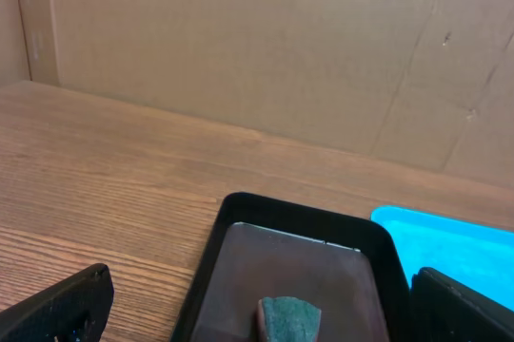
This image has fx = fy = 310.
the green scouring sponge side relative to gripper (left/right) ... Right.
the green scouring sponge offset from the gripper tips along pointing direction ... 95 mm.
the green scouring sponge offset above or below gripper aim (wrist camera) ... Down 136 mm.
